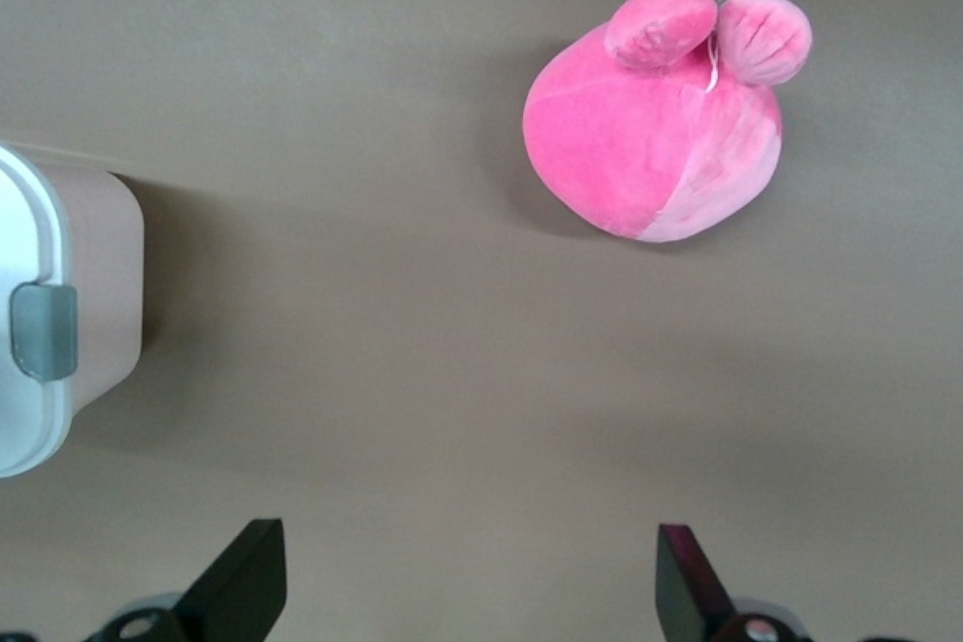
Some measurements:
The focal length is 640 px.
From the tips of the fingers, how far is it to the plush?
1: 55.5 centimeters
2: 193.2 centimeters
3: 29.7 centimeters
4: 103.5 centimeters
3
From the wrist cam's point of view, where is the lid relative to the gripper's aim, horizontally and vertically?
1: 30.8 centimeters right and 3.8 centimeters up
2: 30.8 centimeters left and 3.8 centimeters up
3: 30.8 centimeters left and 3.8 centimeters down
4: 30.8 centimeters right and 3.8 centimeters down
2
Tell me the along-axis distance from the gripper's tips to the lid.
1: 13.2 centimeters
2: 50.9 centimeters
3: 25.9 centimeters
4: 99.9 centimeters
3
